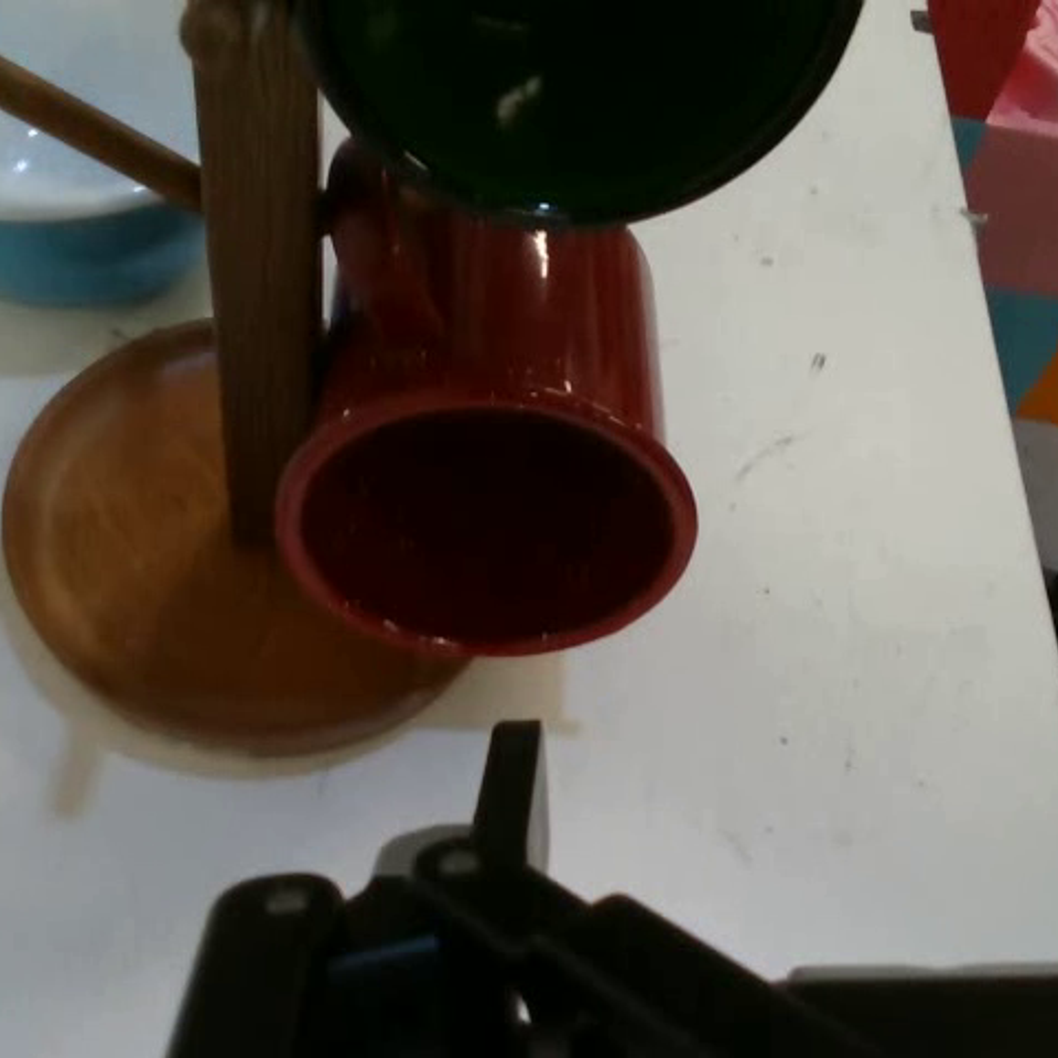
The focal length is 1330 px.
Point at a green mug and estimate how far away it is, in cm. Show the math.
Location: (536, 111)
Edges: (338, 113), (803, 113)
Apparent span = 803 - 338 = 465 px
True span ≈ 7.7 cm
Depth = focal length · true span / apparent span = 1330 · 7.7 / 465 = 22.0 cm
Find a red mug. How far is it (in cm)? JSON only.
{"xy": [488, 497], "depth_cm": 38.3}
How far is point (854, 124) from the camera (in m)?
0.565
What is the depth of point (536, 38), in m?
0.237
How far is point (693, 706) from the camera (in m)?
0.398
